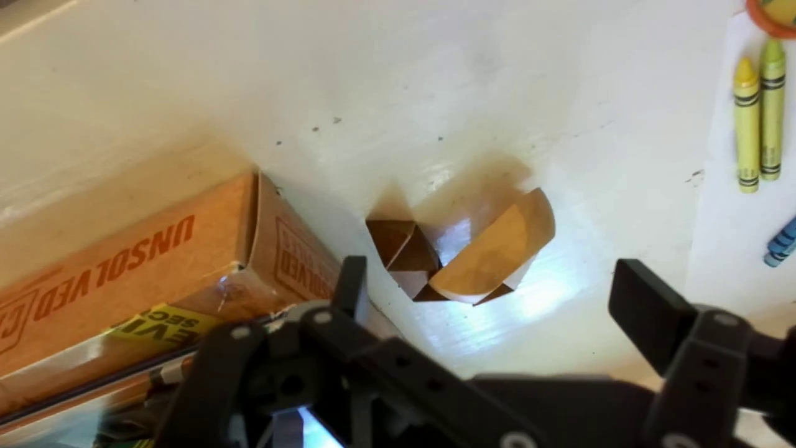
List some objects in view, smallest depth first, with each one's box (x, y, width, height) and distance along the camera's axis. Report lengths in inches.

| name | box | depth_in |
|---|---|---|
| orange cardboard box | [0, 169, 339, 245] | 6.1 |
| yellow-green crayon | [761, 39, 25, 141] | 7.5 |
| yellow-green crayon | [733, 57, 27, 136] | 7.6 |
| folded brown paper | [366, 189, 189, 117] | 8.3 |
| white paper sheet | [685, 13, 111, 302] | 11.0 |

